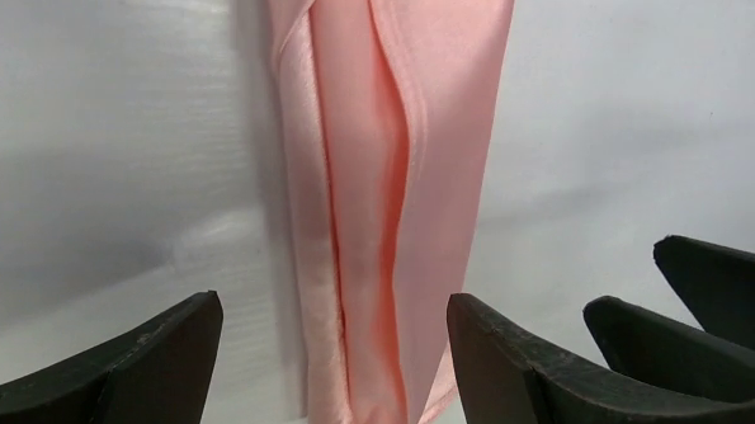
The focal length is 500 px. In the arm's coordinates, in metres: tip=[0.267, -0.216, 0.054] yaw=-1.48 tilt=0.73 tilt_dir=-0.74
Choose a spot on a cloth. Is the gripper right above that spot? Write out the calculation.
Cloth: at (392, 24)
Spot straight below the gripper: (266, 248)
Error right in the picture ≈ 0.034 m
Error up in the picture ≈ 0.077 m
Picture right, in the arm's axes = (cos(yaw), sin(yaw)) = (cos(-1.48), sin(-1.48)) = (0.091, -0.996)
Picture up, in the arm's axes = (-sin(yaw), cos(yaw)) = (0.996, 0.091)
Move = error right × picture right + error up × picture up = 0.034 × (0.091, -0.996) + 0.077 × (0.996, 0.091) = (0.080, -0.027) m
New position = tip + move = (0.267, -0.216) + (0.080, -0.027) = (0.347, -0.243) m
Length of the move = √(0.080² + (-0.027)²) = 0.084 m
Lined up (within 0.02 m)? 0.084 ≥ 0.02, so no
